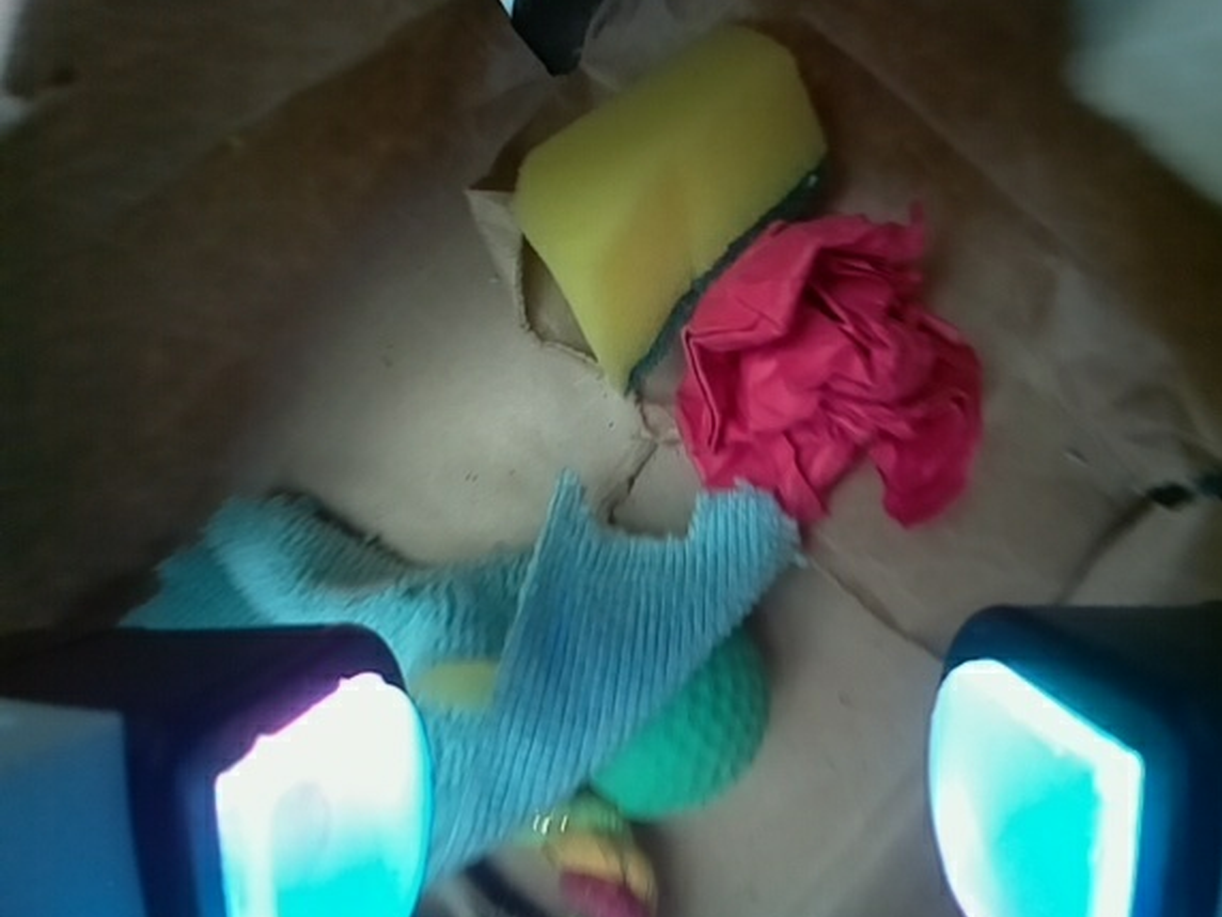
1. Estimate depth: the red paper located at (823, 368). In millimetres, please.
103
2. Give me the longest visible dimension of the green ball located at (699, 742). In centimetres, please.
3
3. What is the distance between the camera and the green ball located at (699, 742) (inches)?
5
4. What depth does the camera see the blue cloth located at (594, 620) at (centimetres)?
12
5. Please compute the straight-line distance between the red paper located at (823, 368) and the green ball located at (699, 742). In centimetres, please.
6
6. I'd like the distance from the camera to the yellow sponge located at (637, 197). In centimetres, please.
11
